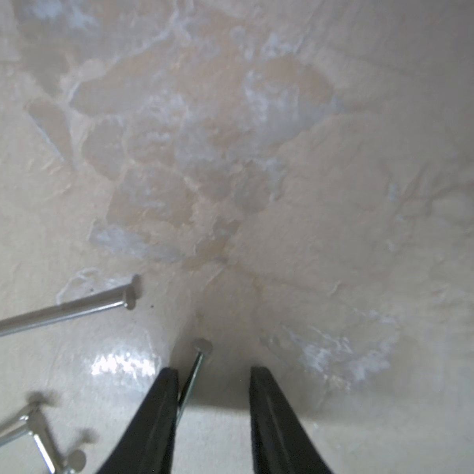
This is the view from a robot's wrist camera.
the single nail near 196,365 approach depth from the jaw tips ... 0.2 in
